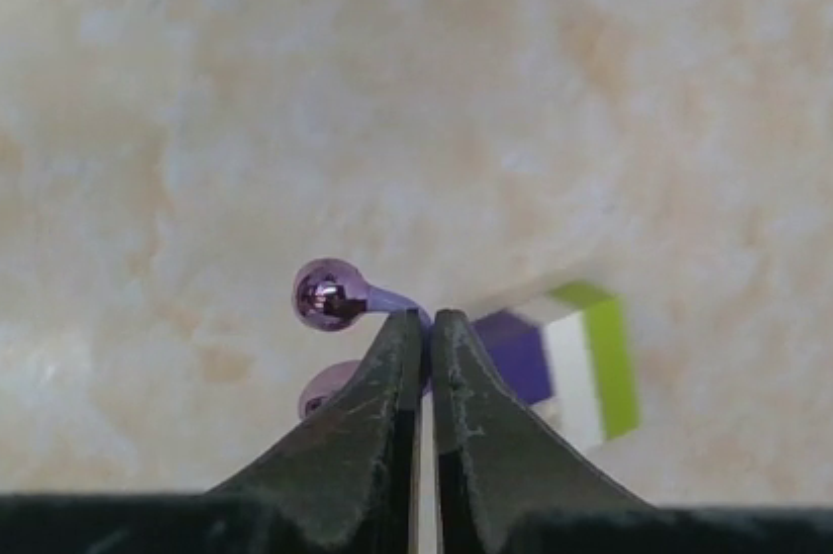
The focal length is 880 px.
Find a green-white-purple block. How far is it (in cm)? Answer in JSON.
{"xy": [550, 336], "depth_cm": 36.5}
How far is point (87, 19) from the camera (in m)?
0.303
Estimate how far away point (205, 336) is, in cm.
33.6
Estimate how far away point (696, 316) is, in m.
0.439
